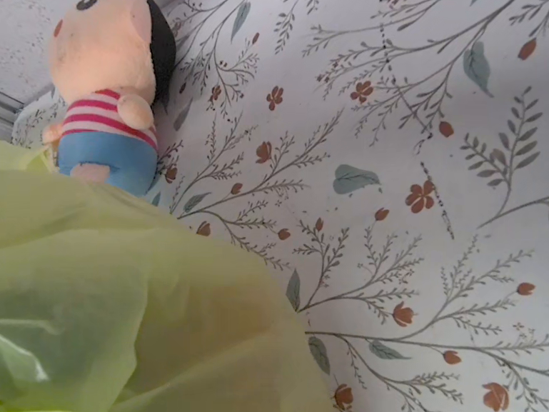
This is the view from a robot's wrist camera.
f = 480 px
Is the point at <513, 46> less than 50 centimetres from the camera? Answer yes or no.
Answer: Yes
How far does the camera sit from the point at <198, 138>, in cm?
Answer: Depth: 41.1 centimetres.
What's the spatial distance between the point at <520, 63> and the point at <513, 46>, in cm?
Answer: My estimate is 1.1 centimetres.
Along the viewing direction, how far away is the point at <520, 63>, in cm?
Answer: Estimated at 25.5 centimetres.
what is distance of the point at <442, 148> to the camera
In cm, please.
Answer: It's 26.9 centimetres away.
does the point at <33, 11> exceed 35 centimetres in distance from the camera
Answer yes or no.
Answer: Yes
